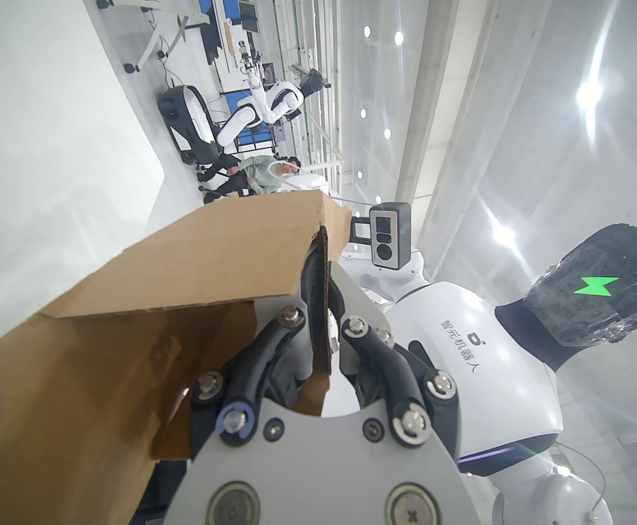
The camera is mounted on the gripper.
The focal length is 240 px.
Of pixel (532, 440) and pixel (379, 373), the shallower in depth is pixel (379, 373).
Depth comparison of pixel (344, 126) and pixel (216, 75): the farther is pixel (344, 126).
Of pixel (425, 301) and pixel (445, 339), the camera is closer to pixel (445, 339).
